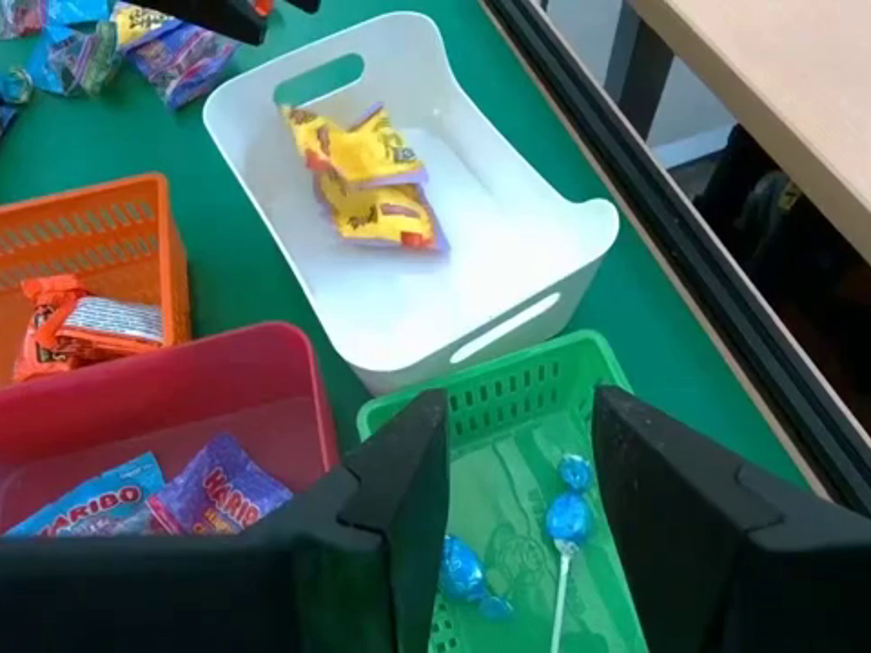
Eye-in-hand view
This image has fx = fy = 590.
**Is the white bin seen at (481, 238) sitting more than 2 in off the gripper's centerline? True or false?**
false

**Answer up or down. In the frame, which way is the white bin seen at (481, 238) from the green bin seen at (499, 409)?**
up

